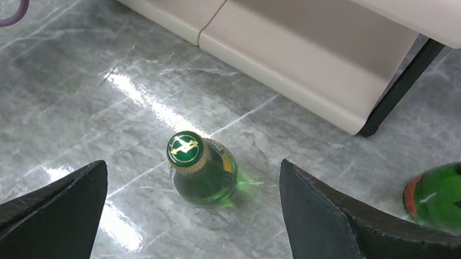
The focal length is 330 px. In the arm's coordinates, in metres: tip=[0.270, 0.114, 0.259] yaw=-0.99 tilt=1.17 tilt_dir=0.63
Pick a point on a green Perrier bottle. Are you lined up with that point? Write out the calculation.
Green Perrier bottle: at (202, 164)
Spot straight below the gripper: (219, 198)
Offset right in the image ≈ -0.005 m
Offset up in the image ≈ 0.016 m
Image right, in the arm's axes = (cos(yaw), sin(yaw)) = (cos(-0.99), sin(-0.99)) = (0.549, -0.836)
Image up, in the arm's axes = (-sin(yaw), cos(yaw)) = (0.836, 0.549)
Move = offset right * image right + offset up * image up = -0.005 * (0.549, -0.836) + 0.016 * (0.836, 0.549) = (0.011, 0.013) m
Goal = tip + move = (0.270, 0.114) + (0.011, 0.013) = (0.281, 0.127) m
Distance to move = sqrt(0.011^2 + 0.013^2) = 0.017 m
Lined up (within 0.02 m)? 0.017 < 0.02, so yes
